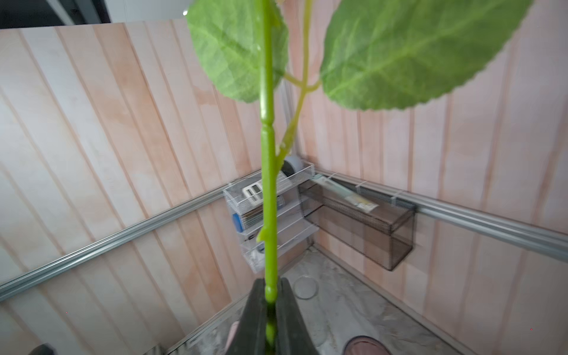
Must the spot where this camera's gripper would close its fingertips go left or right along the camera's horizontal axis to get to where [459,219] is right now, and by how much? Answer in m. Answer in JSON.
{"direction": "right", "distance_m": 0.433}

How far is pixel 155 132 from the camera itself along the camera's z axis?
58.7 cm

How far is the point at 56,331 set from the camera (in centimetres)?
56.8

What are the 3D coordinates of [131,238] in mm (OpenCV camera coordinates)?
(-424, 178, 599)

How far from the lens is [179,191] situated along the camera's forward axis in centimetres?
64.8

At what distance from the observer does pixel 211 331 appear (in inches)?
28.42

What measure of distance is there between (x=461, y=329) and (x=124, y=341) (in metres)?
1.036

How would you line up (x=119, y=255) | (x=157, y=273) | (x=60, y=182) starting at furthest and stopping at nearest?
(x=157, y=273), (x=119, y=255), (x=60, y=182)

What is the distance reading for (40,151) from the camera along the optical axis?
1.585 ft

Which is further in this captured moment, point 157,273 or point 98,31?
point 157,273

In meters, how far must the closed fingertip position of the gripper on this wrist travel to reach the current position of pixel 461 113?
0.539

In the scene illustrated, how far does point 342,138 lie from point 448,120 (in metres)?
0.307

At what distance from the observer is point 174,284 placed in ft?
2.311

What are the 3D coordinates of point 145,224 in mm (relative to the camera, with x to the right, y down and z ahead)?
(-391, 142, 609)

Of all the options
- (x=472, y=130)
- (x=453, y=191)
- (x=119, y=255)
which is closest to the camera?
(x=472, y=130)

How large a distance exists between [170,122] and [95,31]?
0.828 feet

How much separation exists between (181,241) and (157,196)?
171 millimetres

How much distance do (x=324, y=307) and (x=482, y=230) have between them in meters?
0.504

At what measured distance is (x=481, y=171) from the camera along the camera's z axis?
1.376 feet

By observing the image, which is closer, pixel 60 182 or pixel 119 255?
pixel 60 182

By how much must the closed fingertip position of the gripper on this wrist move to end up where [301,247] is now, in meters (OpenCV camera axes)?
(0.132, 0.267, 0.837)

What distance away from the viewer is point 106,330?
2.066 feet

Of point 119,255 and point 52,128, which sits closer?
point 52,128

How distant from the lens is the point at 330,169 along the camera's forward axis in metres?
0.772

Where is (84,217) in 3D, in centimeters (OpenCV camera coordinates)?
(-51.9, 10.9, 54.7)

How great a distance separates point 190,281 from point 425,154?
83.6cm

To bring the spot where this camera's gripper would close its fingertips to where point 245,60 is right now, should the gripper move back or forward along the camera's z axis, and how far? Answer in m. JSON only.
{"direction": "back", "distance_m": 0.024}
